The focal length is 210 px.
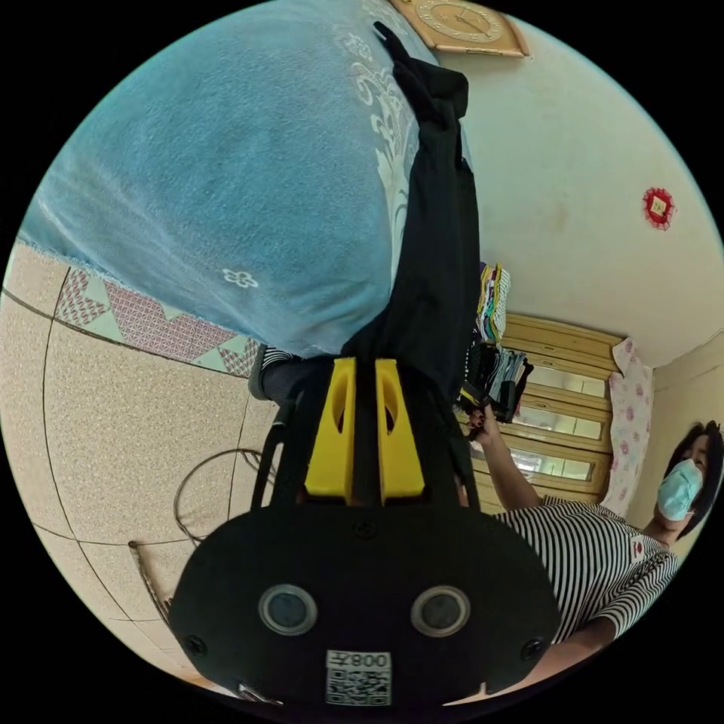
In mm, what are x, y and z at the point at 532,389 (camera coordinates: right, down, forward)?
(1382, 186, 1436)

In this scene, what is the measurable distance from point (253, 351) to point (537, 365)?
6.431 feet

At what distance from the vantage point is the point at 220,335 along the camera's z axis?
0.468 meters

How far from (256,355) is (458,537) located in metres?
0.621

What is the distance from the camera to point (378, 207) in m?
0.097

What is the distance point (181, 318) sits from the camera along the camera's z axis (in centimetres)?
36.7

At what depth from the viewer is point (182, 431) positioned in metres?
0.409

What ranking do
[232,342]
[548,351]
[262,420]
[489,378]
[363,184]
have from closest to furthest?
[363,184] < [232,342] < [262,420] < [489,378] < [548,351]

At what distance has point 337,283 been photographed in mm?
115

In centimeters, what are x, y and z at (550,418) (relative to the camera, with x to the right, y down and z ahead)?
(154.4, 42.5, 133.0)

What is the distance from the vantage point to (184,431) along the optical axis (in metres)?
0.415

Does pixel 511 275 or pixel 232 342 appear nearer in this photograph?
pixel 232 342

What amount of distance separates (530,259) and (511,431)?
1308mm

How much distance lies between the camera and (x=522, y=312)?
61.18 inches

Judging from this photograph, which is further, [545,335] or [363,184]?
[545,335]

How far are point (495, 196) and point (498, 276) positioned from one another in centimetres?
44.0

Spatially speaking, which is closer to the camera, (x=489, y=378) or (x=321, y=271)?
(x=321, y=271)

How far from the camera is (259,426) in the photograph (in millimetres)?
637

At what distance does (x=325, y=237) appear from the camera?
0.286 ft

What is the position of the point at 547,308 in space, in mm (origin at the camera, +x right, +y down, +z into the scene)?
(1507, -488, 1325)

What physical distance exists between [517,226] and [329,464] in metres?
1.351

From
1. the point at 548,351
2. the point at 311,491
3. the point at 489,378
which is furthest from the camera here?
the point at 548,351

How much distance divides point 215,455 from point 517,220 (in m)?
1.627
